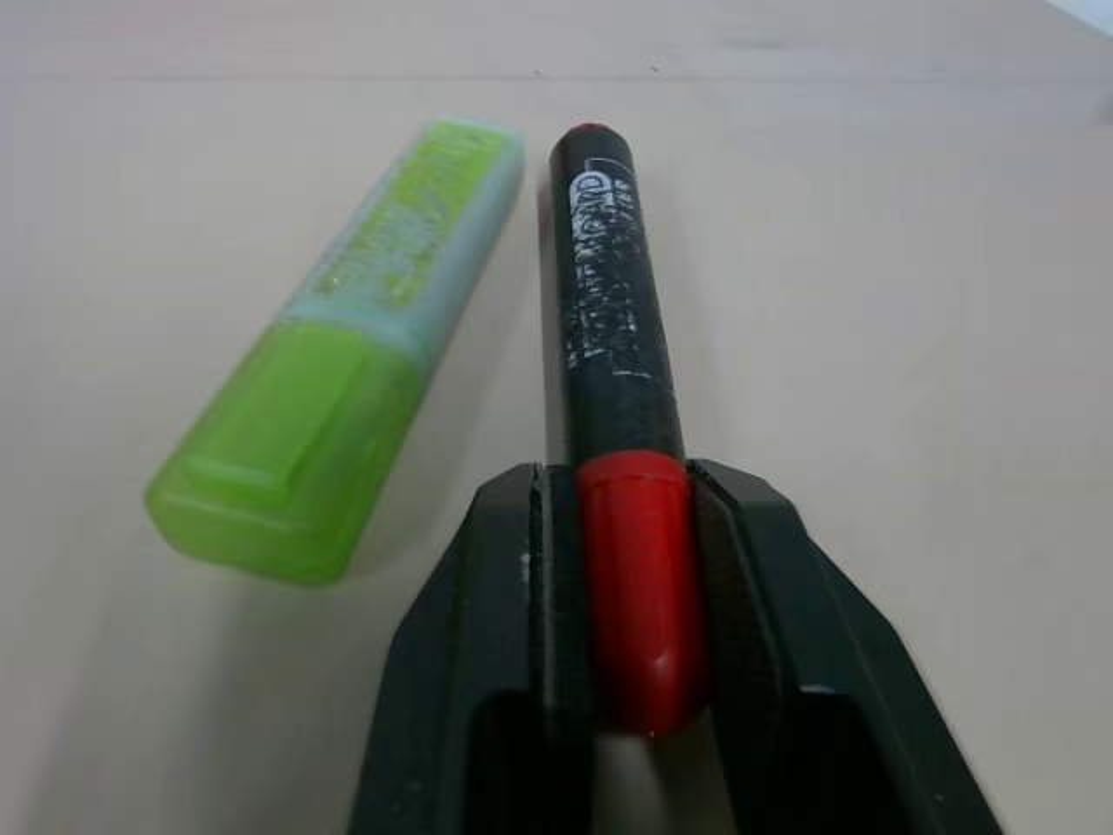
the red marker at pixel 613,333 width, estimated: 1.5 cm.
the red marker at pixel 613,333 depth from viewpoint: 10.7 cm.
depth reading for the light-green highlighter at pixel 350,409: 9.6 cm.
